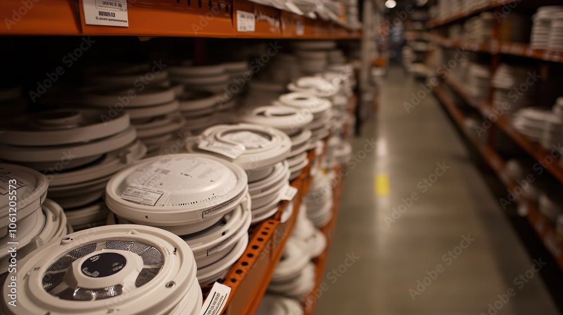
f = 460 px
The distance between the camera and the white disc product near x=177, y=190 comes out to 21.8 inches.
The distance between the camera and point x=147, y=21 comes out to 18.3 inches.
Of the printed label on smoke detector near x=142, y=195 and the perforated metal grille near x=94, y=294, the camera is closer to the perforated metal grille.
